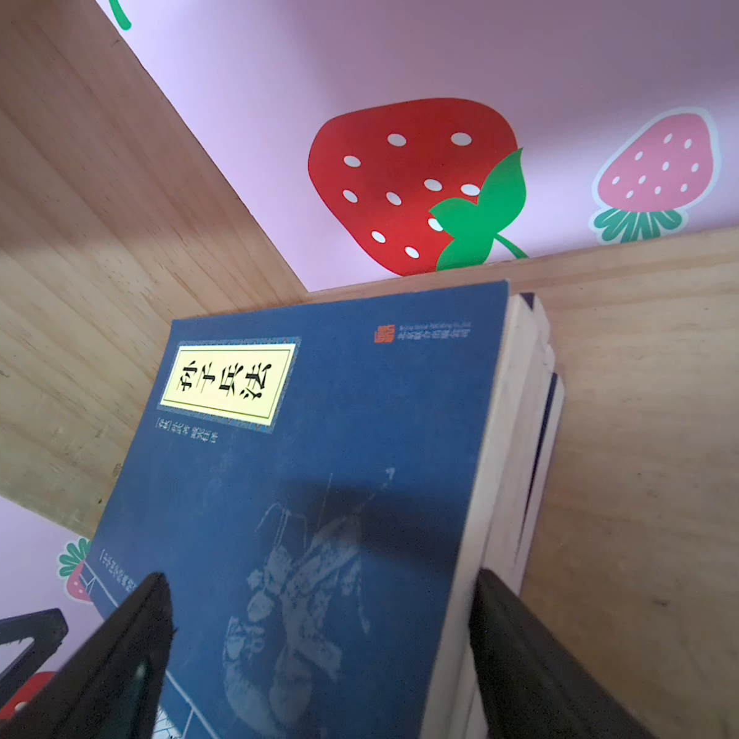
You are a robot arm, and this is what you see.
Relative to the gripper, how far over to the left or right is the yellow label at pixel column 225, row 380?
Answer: Maybe 4.0 cm to the left.
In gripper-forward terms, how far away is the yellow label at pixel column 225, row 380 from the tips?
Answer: About 10.0 cm.
